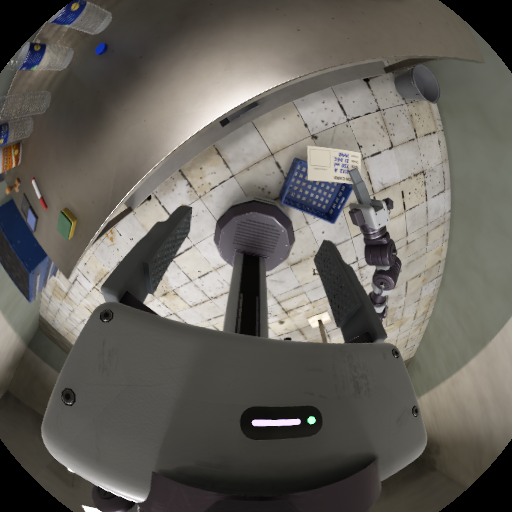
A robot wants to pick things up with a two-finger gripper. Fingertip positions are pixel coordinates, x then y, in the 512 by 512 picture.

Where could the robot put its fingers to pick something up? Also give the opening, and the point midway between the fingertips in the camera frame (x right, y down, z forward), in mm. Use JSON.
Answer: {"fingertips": [[96, 58], [109, 39]], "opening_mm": 55, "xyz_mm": [-356, -480, 130]}

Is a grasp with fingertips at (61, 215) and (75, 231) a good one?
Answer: Yes

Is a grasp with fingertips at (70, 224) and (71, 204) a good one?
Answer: No

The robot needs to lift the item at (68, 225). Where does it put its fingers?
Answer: [[64, 205], [77, 224]]

